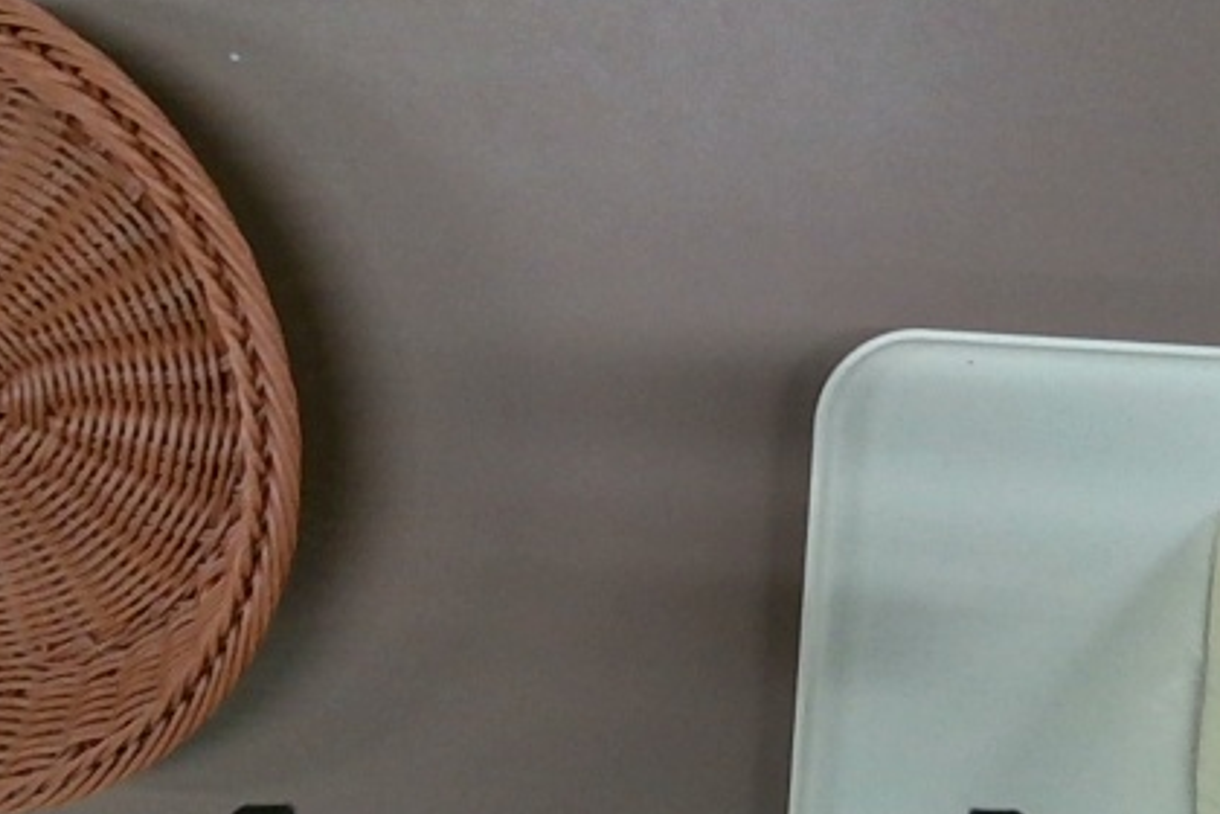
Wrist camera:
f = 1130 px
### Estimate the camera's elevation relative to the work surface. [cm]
about 39 cm

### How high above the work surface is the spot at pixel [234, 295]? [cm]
about 6 cm

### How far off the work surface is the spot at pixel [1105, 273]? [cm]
about 0 cm

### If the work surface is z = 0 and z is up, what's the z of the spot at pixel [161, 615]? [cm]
about 2 cm

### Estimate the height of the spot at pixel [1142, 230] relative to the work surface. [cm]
about 0 cm

